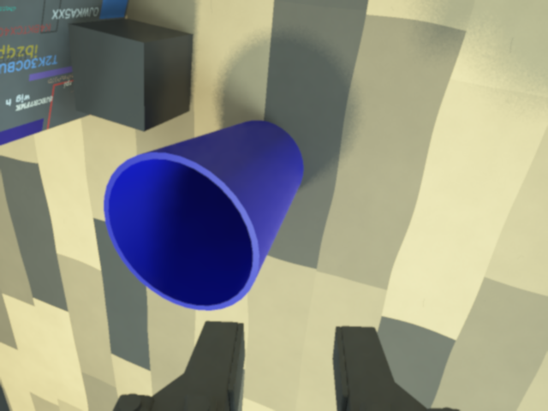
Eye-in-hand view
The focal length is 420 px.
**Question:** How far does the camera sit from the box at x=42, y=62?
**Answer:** 239 millimetres.

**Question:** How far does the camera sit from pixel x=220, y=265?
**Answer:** 244 millimetres.

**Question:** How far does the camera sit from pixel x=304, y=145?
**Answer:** 272 millimetres.

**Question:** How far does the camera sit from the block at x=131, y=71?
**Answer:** 236 millimetres.

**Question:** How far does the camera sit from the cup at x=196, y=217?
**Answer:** 268 millimetres.

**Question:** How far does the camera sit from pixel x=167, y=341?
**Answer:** 416 millimetres.

